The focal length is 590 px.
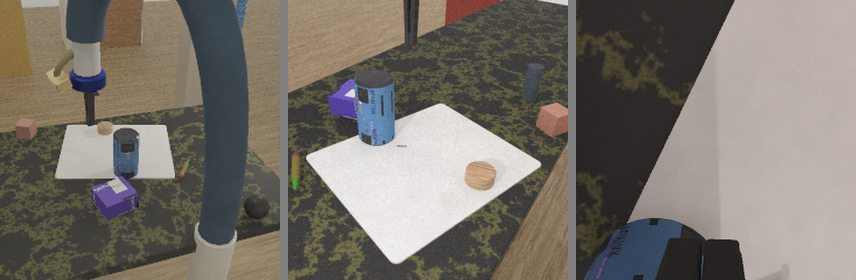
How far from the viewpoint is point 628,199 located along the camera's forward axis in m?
0.29

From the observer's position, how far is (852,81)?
272mm

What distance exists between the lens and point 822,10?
0.867 feet

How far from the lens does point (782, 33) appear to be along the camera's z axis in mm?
267

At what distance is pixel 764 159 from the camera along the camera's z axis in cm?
28.2

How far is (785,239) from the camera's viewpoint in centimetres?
29.2
